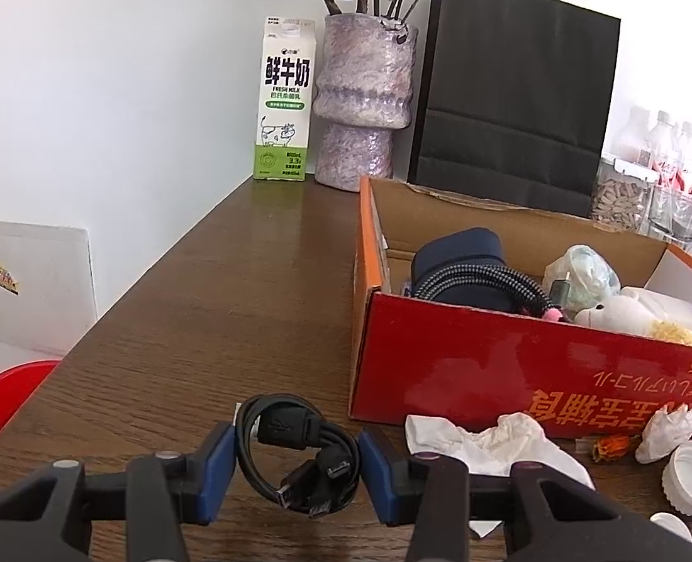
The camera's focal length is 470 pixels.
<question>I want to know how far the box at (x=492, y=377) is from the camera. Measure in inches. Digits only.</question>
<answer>8.2</answer>
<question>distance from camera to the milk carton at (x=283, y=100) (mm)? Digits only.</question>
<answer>603</answer>
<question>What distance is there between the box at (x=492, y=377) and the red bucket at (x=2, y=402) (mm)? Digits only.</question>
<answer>990</answer>
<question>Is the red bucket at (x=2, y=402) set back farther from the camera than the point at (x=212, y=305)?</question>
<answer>Yes</answer>
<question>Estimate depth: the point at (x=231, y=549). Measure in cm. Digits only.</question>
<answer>15.1</answer>
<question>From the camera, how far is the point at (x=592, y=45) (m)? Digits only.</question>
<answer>0.514</answer>
